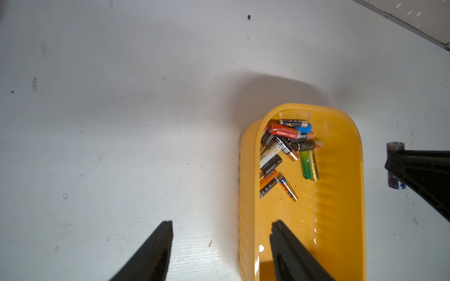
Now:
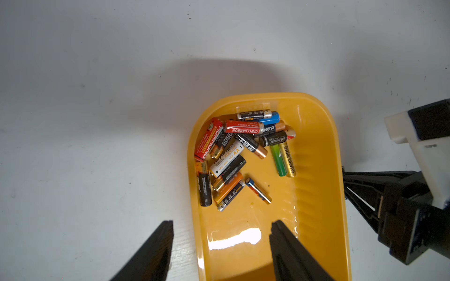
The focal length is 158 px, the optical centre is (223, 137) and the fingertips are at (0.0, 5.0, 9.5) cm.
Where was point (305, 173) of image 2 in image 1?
[327, 178]
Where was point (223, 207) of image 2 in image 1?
[260, 197]
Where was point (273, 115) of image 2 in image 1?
[308, 125]
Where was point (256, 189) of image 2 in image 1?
[287, 186]
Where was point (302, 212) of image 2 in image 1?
[321, 213]
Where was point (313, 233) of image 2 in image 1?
[330, 233]
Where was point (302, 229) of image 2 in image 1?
[320, 229]
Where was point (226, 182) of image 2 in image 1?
[265, 176]
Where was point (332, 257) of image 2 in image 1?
[349, 255]
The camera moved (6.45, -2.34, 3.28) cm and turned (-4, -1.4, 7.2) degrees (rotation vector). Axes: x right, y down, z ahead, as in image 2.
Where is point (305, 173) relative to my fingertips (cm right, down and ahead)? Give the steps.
In image 1: (327, 178)
Lens distortion: small
Without the rotation = (327, 178) rotated by (4, 1.4, -7.2) degrees = (335, 153)
Disparity in x = 335 - 305 = 30 px
Pixels from centre = 335 - 223 = 112 px
Depth = (focal length * move right - pixels from centre * move ahead) / disparity = (158 * 6.45 - 112 * 3.28) / 30 = (1019.1 - 367.36) / 30 = 651.74 / 30 = 21.7 cm
Right of the camera ~ 11.2 cm
Down from the camera ~ 4.6 cm
Offset = (right, down, depth) - fingertips = (11.2, 4.6, 21.7) - (0.0, 5.0, 9.5) = (11.2, -0.4, 12.2) cm
Between the fingers? no
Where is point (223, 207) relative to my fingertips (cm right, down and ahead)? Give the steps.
In image 1: (260, 197)
Lens distortion: small
Without the rotation = (260, 197) rotated by (4, 1.4, -7.2) degrees = (270, 180)
Disparity in x = 270 - 223 = 47 px
Pixels from centre = 270 - 223 = 47 px
Depth = (focal length * move right - pixels from centre * move ahead) / disparity = (158 * 6.45 - 47 * 3.28) / 47 = (1019.1 - 154.16) / 47 = 864.94 / 47 = 18.4 cm
Right of the camera ~ 0.1 cm
Down from the camera ~ 7.6 cm
Offset = (right, down, depth) - fingertips = (0.1, 7.6, 18.4) - (0.0, 5.0, 9.5) = (0.1, 2.6, 8.9) cm
Between the fingers? no
